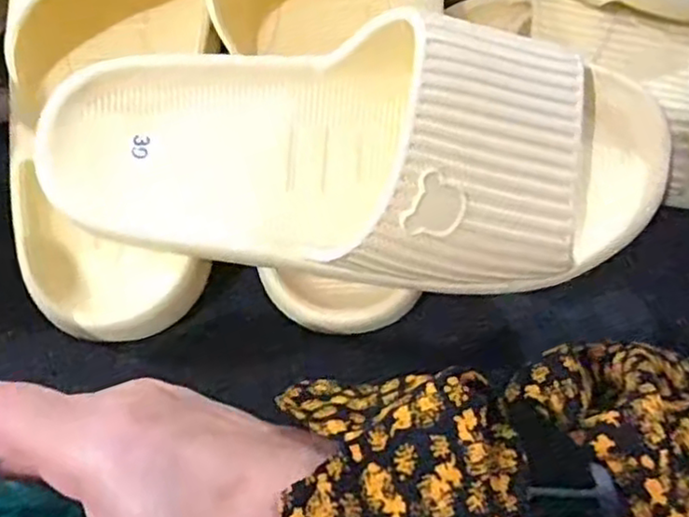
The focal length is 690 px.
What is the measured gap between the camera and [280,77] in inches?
11.24

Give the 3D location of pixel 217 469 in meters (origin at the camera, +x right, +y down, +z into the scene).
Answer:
(-0.034, 0.056, 0.191)

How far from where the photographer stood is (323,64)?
0.281 metres

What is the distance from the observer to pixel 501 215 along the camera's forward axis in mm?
251

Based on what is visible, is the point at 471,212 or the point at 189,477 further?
the point at 471,212

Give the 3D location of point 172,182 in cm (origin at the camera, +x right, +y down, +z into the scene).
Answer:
(-7.1, -3.2, 28.2)

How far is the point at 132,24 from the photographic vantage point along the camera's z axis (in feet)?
1.114

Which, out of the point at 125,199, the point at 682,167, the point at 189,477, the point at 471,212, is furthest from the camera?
the point at 682,167

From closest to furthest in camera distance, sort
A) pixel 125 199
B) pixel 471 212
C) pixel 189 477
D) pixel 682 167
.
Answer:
pixel 189 477 < pixel 471 212 < pixel 125 199 < pixel 682 167

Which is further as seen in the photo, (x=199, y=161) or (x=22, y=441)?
(x=199, y=161)

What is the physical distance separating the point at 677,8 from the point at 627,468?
20.8cm

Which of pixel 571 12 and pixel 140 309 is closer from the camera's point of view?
pixel 140 309

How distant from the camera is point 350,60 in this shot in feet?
0.917

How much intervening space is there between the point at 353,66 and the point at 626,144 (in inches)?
4.62

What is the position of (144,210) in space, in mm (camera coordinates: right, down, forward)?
(-82, -20, 278)

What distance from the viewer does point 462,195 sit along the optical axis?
0.245m

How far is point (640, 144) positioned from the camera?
11.30 inches

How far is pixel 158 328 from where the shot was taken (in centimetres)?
29.5

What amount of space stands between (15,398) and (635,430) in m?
0.183

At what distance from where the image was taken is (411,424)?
202 millimetres

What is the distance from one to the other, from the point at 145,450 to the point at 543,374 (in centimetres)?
14.1

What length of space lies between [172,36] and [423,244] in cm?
18.2

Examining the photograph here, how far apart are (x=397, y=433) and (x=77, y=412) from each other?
0.089 meters
